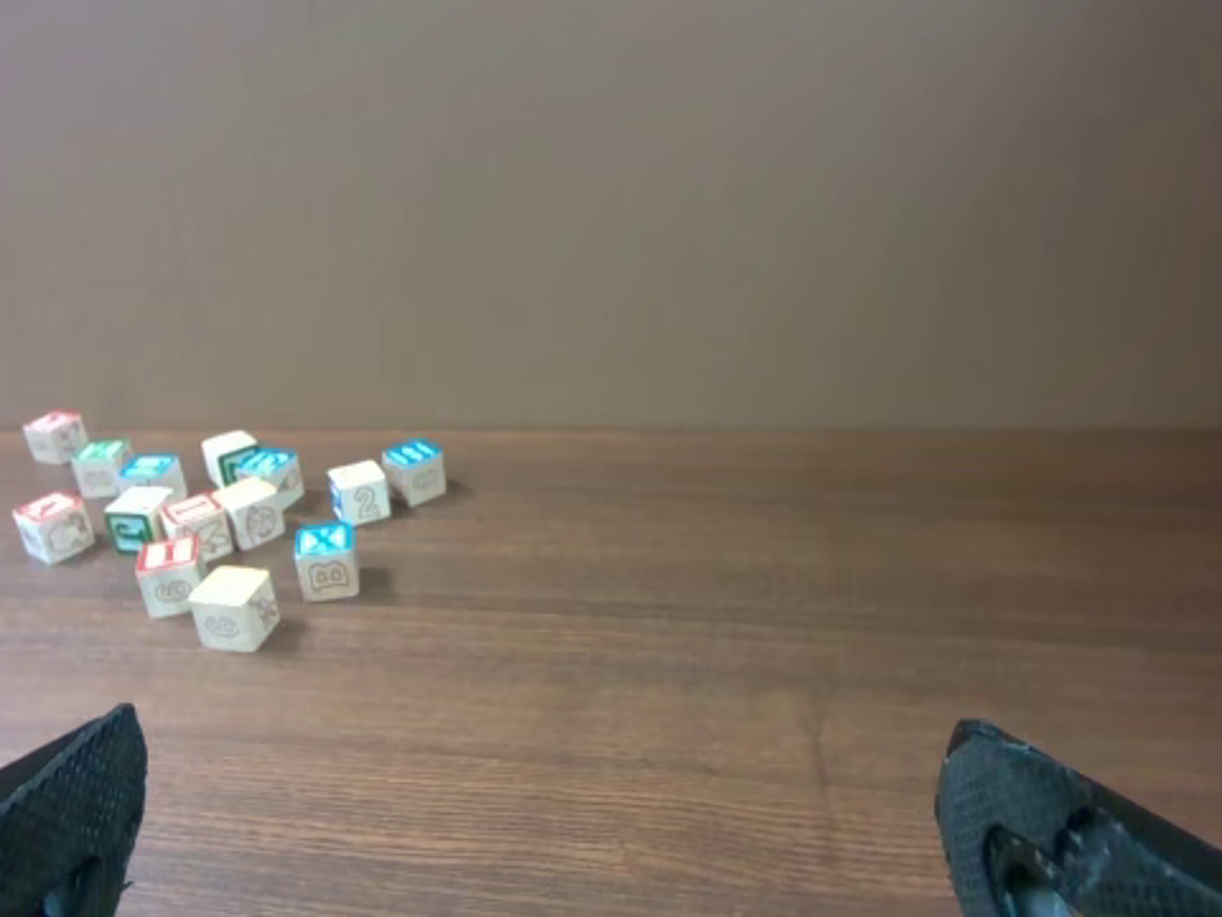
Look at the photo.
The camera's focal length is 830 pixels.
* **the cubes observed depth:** 40 centimetres
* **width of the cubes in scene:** 4 centimetres
